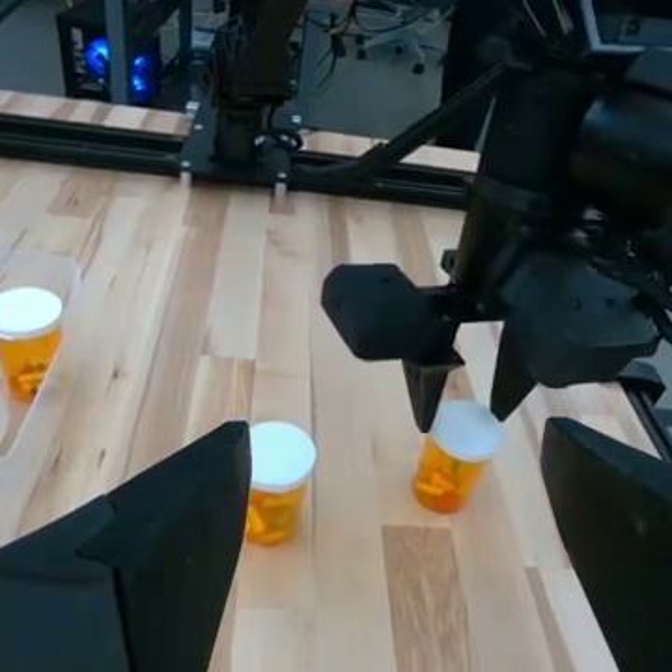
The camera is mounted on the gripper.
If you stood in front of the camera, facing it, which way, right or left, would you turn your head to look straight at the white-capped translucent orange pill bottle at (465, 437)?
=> Left
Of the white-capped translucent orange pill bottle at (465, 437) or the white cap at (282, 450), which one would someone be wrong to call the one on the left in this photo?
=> The white-capped translucent orange pill bottle
